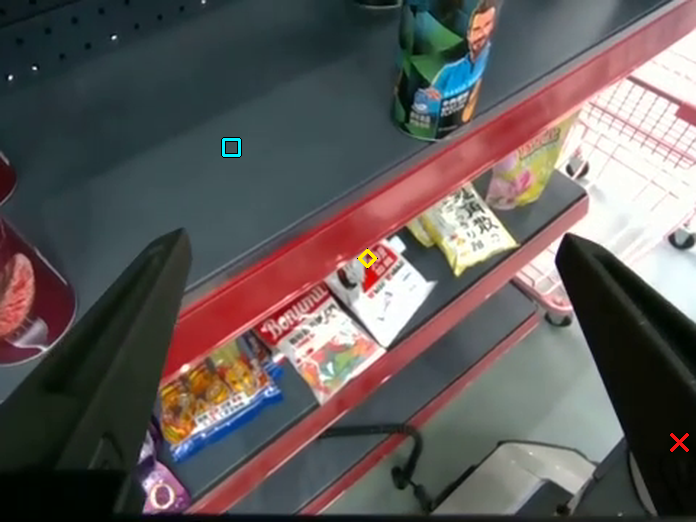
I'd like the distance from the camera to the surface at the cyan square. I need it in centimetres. 38.5
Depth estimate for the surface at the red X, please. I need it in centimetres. 8.1
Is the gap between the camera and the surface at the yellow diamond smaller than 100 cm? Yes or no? yes
